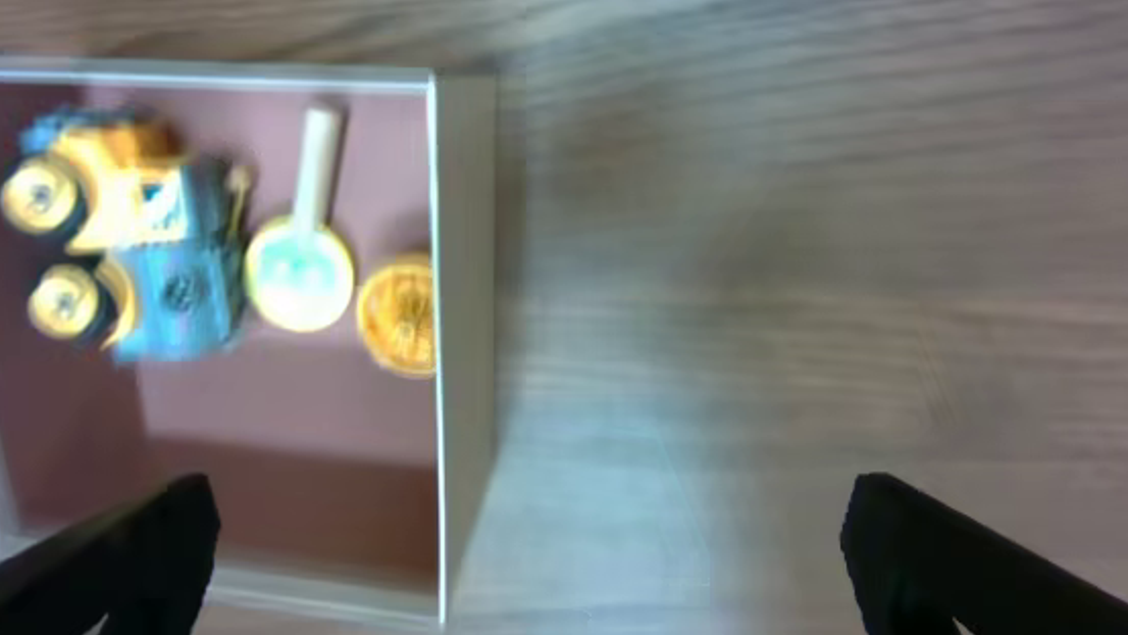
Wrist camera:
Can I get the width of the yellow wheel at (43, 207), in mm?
30 millimetres
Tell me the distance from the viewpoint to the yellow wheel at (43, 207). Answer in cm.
24.4 centimetres
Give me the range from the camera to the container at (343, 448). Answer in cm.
33.5 centimetres
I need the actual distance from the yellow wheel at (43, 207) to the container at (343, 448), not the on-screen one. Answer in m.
0.170 metres
